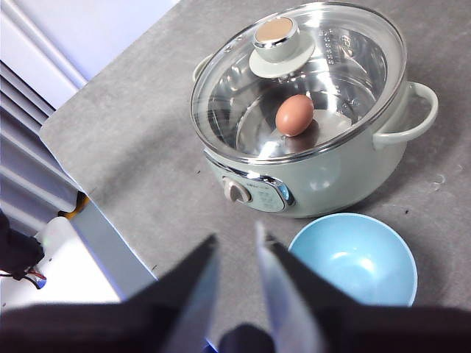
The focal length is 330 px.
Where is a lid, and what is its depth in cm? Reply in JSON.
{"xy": [337, 54], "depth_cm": 41.8}
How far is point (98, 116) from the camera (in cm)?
72.1
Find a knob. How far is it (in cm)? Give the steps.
Location: (234, 191)
Edge pixels: (223, 186), (250, 199)
Apparent size = √((250 - 223)² + (199 - 186)²) = 30 px
True size ≈ 3.4 cm
Depth = focal length × true size / apparent size = 330 × 3.4 / 30 = 37.4 cm
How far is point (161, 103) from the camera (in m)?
0.67
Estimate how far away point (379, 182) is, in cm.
37.0
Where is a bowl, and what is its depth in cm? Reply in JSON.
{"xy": [355, 251], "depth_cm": 36.2}
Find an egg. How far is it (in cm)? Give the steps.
Location: (293, 119)
Edge pixels: (294, 95), (294, 135)
Apparent size = 135 - 95 = 40 px
True size ≈ 4.9 cm
Depth = focal length × true size / apparent size = 330 × 4.9 / 40 = 40.4 cm
